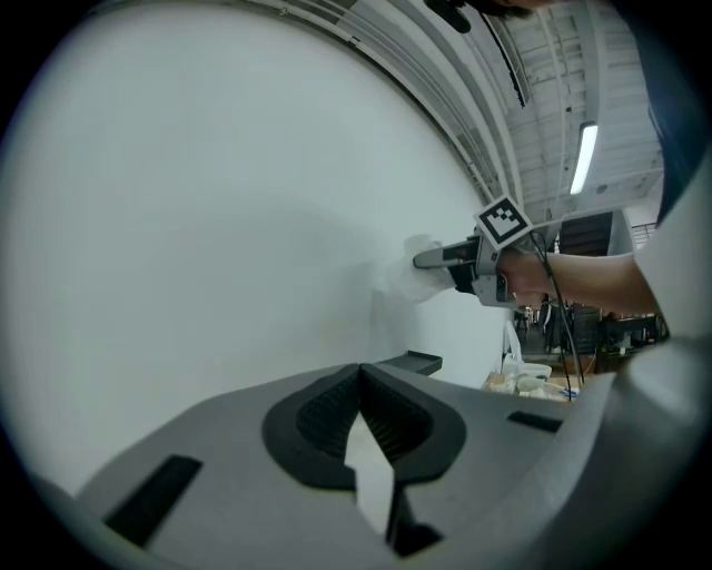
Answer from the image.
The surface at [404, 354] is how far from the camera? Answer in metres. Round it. 0.36m.
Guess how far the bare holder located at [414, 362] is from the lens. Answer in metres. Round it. 0.29m.
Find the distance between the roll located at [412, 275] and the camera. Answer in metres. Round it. 0.29m.
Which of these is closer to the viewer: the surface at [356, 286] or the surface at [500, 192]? The surface at [356, 286].
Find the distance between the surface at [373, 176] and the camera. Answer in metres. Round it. 0.37m.
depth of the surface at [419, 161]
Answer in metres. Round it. 0.58m.
